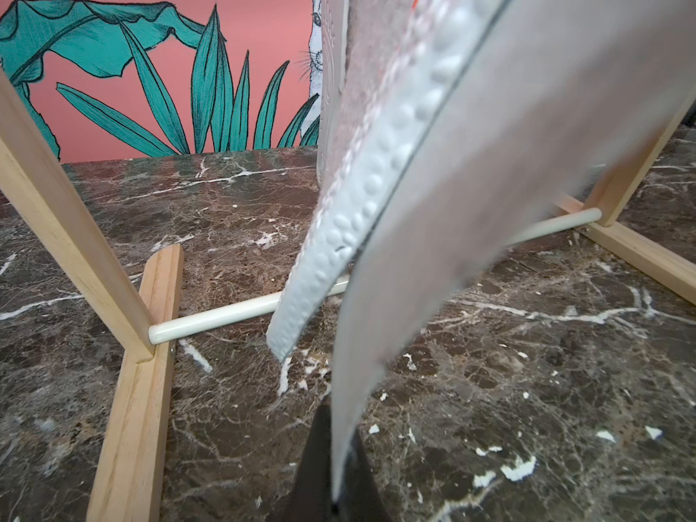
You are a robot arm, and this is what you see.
Please give distance of the surface at column 616, row 195 from the surface at column 163, row 184. Answer: ~52.9 cm
Tell me the distance between the camera and the surface at column 588, row 350. Answer: ~21.9 cm
What is the distance between the camera and the surface at column 163, row 184? Answer: ~40.1 cm
Length of the straight line joining the surface at column 114, row 162 and the surface at column 25, row 209? Answer: ~43.3 cm
How far back is the surface at column 97, row 46 relative to the surface at column 616, row 195, as seen by the camera? Answer: ~10.8 cm
Give me the range from the camera to the surface at column 611, row 305. Answer: ~24.9 cm
Would the surface at column 25, row 209 be farther from the viewpoint than the surface at column 114, row 162? (yes/no) Answer: No
